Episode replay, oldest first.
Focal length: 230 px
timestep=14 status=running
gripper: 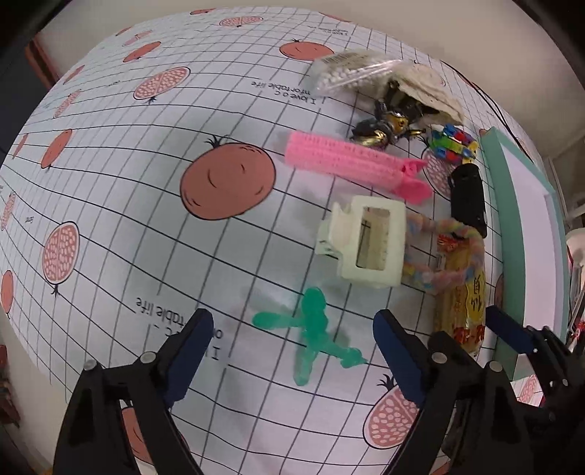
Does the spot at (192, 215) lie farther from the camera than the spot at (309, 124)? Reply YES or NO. NO
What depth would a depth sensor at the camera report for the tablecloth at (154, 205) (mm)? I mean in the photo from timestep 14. It's roughly 143 mm from the lens.
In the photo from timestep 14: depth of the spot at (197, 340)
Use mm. 82 mm or so.
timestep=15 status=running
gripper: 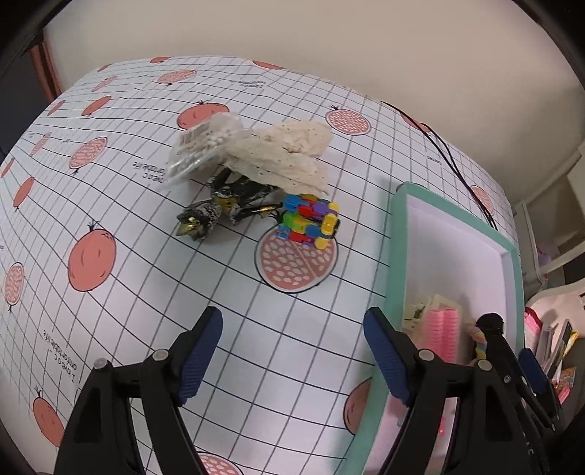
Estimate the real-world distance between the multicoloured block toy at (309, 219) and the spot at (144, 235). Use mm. Close to 156 mm.
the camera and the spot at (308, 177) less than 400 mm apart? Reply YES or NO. YES
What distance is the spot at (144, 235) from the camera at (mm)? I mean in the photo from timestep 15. Depth: 184 mm.
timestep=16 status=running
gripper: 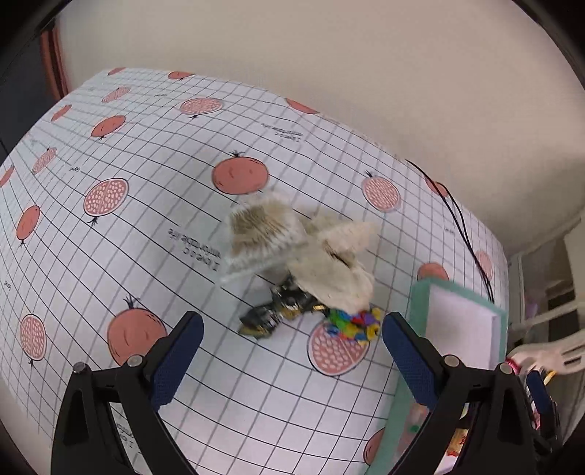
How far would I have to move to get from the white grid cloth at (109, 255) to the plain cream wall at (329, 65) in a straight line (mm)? Around 423 mm.
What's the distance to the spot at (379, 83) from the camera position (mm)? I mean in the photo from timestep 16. About 277 mm from the camera.
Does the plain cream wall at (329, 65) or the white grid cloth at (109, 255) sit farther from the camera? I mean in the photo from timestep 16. the plain cream wall
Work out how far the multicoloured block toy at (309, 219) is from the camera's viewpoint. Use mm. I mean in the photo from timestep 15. Close to 174 mm.
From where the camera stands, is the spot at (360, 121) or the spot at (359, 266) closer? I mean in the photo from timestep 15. The spot at (359, 266), I think.
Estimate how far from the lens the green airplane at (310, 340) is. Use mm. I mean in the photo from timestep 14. Around 132 mm.
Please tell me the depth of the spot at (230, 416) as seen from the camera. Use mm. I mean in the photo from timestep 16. The spot at (230, 416) sits about 166 mm away.
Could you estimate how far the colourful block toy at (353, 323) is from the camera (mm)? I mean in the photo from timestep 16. The camera is 195 mm from the colourful block toy at (353, 323).
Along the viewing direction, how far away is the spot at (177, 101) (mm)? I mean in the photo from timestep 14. Around 169 mm.
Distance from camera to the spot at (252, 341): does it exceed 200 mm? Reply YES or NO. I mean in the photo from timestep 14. NO
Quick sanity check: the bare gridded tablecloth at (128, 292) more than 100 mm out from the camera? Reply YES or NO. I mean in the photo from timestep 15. YES
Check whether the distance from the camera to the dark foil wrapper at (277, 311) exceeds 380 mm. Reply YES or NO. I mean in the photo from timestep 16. NO
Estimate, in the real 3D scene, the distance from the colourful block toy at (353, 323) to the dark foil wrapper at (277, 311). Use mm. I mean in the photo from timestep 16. It's about 70 mm.
